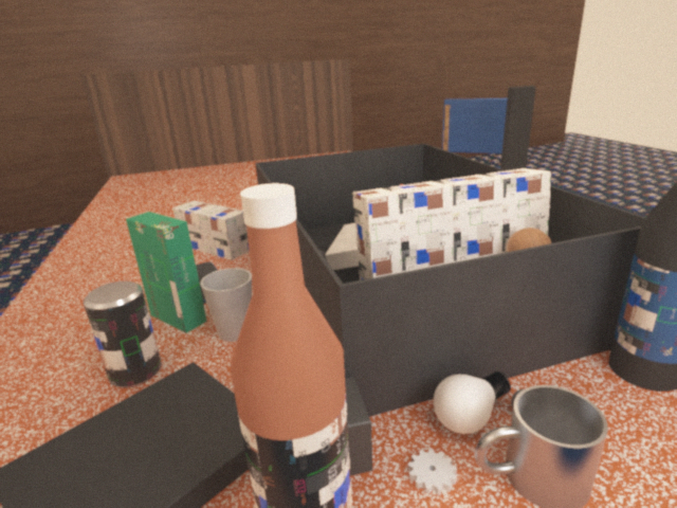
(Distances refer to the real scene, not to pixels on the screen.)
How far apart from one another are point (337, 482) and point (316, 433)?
0.058m

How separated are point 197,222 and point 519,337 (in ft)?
2.194

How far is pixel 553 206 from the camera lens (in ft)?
2.223

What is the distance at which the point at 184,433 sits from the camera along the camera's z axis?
1.471 feet

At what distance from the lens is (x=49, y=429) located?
0.503m

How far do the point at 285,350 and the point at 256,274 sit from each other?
4.9 cm

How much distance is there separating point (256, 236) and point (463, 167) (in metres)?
0.730

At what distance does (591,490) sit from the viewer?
0.387m

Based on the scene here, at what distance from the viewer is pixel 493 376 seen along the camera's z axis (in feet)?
1.597

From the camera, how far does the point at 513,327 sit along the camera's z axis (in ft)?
1.672

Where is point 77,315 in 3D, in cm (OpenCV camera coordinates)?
(-43.0, 10.2, 73.1)

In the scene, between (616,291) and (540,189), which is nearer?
(616,291)

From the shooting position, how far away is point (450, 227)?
0.593 m

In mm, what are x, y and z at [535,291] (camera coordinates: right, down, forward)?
(222, 42, 499)

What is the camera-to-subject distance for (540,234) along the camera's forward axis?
58.4 centimetres

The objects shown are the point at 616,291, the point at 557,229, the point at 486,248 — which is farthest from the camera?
the point at 557,229

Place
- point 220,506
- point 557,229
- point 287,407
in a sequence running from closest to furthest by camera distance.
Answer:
point 287,407
point 220,506
point 557,229

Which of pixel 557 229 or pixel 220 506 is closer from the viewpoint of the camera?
pixel 220 506

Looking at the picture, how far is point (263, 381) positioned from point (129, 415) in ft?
0.959

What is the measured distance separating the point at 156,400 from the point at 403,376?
10.89 inches

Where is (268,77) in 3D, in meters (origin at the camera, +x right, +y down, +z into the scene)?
(-0.266, -0.667, 1.679)

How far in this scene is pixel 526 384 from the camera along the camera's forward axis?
529 mm
